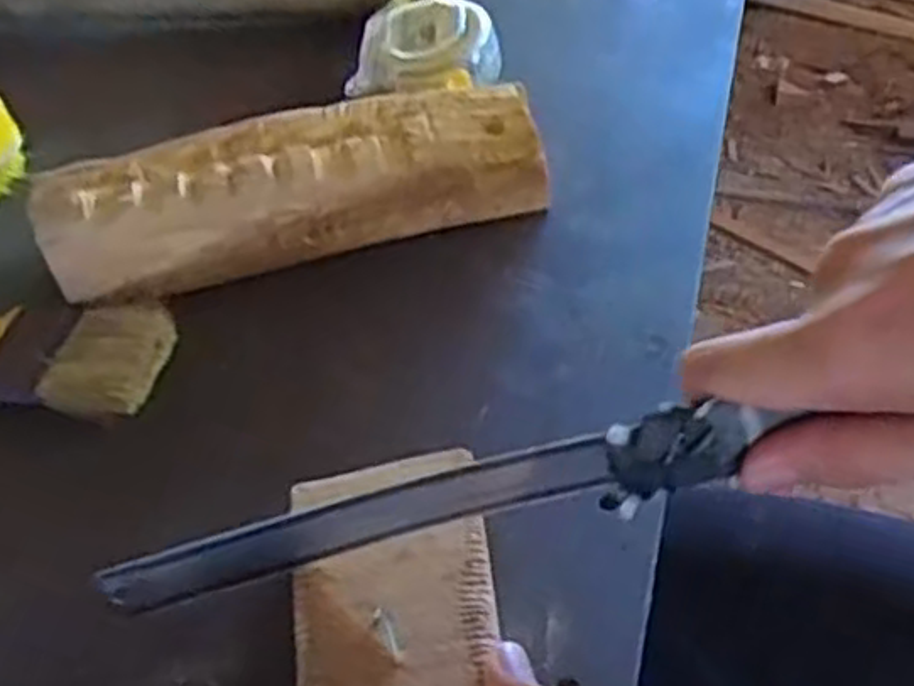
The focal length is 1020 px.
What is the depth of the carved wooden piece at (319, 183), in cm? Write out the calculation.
Endpoints: (36, 246), (540, 133)
Physical span: about 21.5 cm
Span in the image = sqrt((540 - 36)^2 + (246 - 133)^2) = 517 px
Depth = focal length * physical span / span in the image = 1020 * 21.5 / 517 = 42.4 cm
